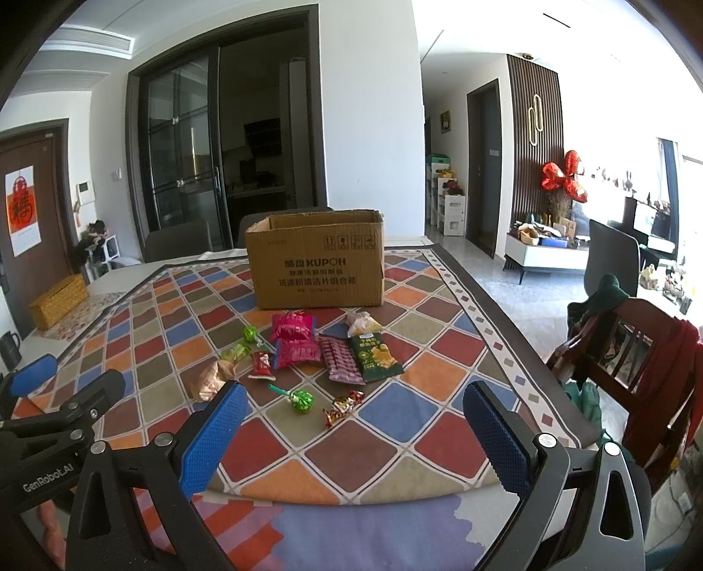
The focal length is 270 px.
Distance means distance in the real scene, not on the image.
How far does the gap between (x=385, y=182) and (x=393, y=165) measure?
0.371 ft

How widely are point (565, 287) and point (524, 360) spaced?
258.3cm

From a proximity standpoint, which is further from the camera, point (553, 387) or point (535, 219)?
point (535, 219)

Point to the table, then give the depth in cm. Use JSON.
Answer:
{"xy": [440, 518], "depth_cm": 16.2}

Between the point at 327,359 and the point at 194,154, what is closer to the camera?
the point at 327,359

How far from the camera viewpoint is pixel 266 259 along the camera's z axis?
1.438ft

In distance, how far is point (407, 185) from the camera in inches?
59.40

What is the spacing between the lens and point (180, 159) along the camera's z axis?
1469 mm

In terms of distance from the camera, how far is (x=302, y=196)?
1715mm

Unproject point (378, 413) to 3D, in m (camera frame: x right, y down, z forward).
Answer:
(0.025, 0.121, 0.279)

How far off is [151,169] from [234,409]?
2299mm

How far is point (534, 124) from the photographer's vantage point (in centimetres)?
173.8

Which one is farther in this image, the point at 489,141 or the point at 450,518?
the point at 489,141

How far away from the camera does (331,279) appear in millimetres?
455

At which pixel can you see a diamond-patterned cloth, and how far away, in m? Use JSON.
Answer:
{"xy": [440, 343], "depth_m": 0.382}

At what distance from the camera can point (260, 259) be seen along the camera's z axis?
43.8 centimetres

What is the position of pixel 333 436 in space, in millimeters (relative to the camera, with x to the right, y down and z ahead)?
(-23, 136, 252)

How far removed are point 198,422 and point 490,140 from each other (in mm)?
3702

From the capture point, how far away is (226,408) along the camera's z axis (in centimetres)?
8.8
